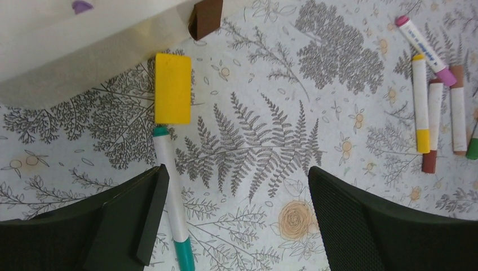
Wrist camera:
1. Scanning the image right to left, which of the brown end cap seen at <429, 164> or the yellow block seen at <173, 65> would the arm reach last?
The yellow block.
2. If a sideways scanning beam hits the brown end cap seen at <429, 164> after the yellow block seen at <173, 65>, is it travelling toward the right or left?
Right.
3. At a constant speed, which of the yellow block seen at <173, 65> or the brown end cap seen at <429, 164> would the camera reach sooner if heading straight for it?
The yellow block.
